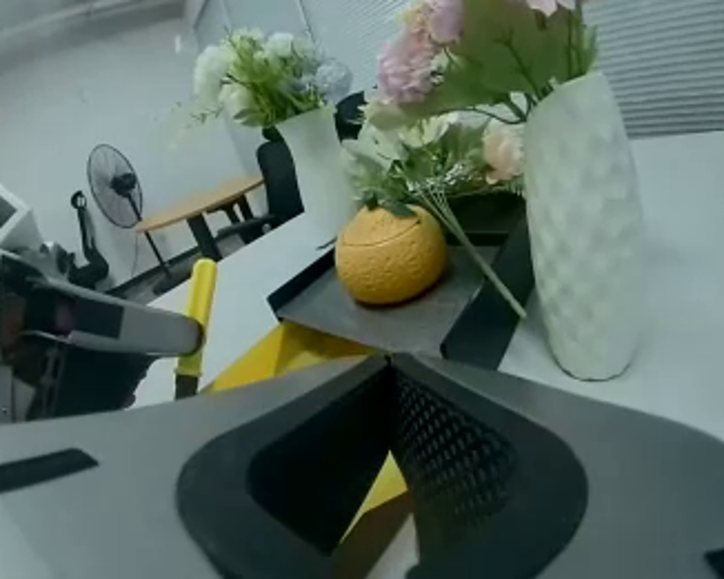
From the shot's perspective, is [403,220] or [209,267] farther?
[403,220]

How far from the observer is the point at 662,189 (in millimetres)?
350

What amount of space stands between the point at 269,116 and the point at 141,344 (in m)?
0.277

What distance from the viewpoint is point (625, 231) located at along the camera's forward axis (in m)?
0.151

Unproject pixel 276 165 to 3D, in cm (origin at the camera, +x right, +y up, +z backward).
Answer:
(-52.1, 71.5, -187.0)

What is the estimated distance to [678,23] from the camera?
0.434 metres

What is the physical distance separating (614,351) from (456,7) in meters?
0.233

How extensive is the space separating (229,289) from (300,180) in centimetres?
28.1

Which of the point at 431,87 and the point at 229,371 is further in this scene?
the point at 229,371

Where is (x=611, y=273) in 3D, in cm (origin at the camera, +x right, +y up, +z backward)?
(14.0, 0.1, -16.4)

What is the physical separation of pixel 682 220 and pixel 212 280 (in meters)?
0.488

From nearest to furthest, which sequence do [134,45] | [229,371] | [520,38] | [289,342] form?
[520,38] < [229,371] < [289,342] < [134,45]

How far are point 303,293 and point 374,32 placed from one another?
1372 mm

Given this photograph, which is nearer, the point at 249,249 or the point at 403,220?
the point at 403,220

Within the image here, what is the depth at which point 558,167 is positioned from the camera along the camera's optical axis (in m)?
0.148

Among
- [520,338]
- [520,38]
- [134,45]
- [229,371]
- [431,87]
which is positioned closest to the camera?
[520,38]

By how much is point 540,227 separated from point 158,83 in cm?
410.6

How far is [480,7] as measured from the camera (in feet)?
0.371

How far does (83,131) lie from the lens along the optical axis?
263.7cm

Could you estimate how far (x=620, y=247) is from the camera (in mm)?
155

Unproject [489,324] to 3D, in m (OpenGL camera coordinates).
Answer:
(0.095, -0.029, -0.248)

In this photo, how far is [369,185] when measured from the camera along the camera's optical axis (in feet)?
1.268

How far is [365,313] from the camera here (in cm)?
29.3
